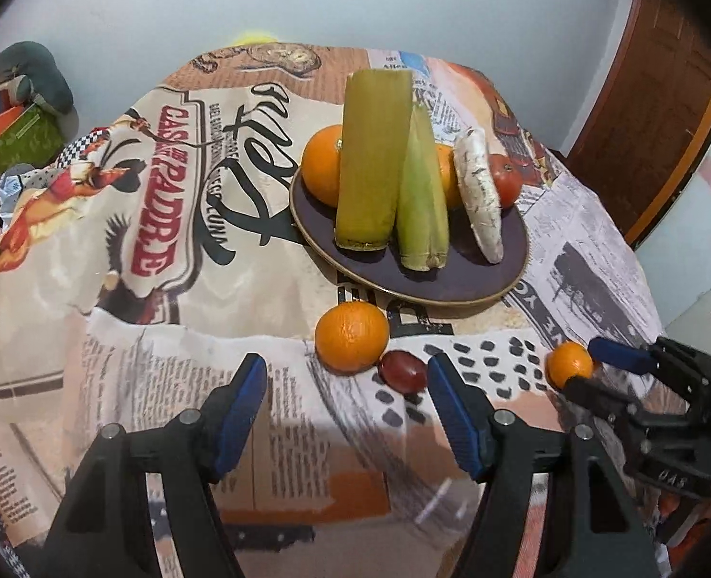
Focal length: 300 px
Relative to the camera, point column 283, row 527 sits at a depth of 9.4 centimeters.
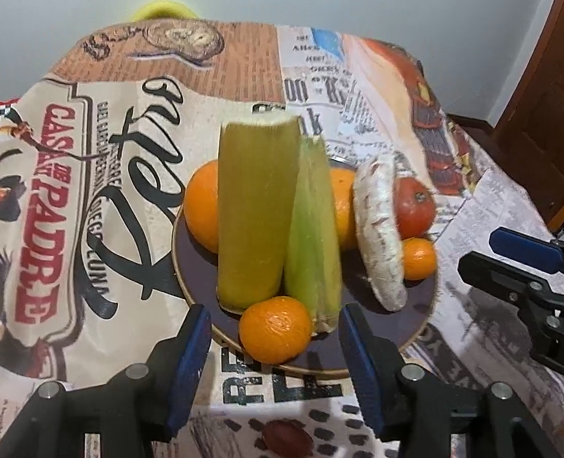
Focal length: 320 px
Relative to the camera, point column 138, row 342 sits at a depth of 16.4 centimeters.
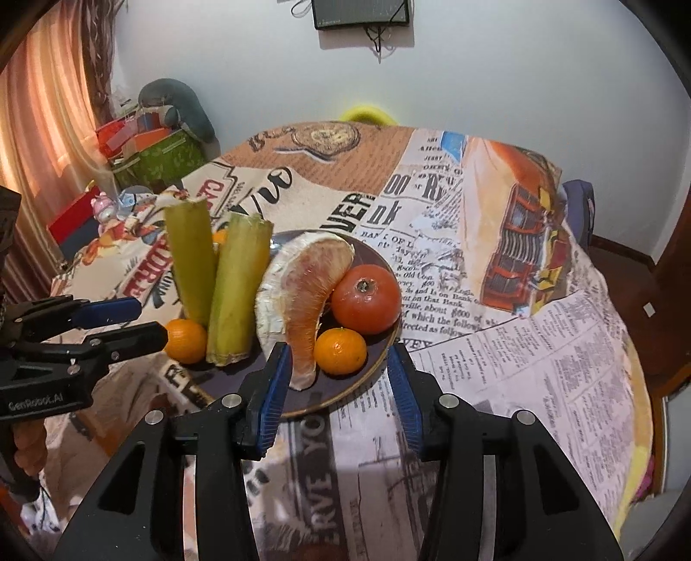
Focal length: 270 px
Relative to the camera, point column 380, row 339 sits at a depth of 18.6 centimeters.
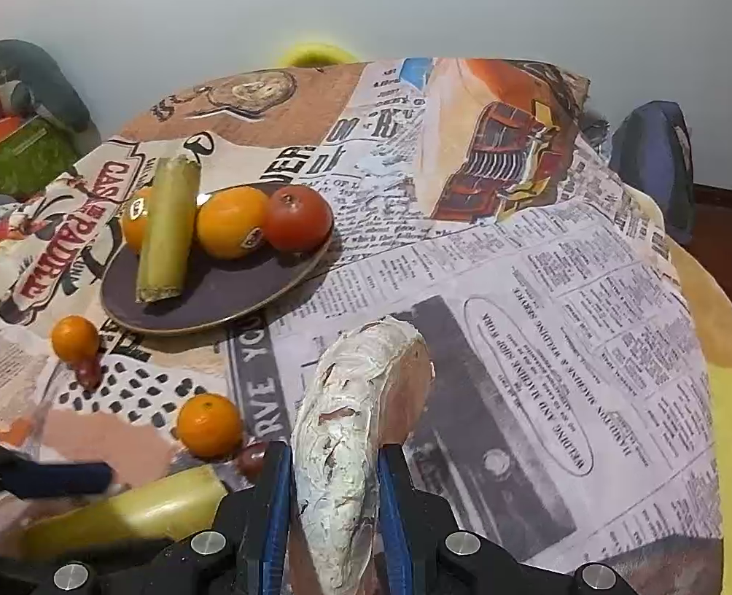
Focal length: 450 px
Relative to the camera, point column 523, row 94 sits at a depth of 50.7 centimeters.
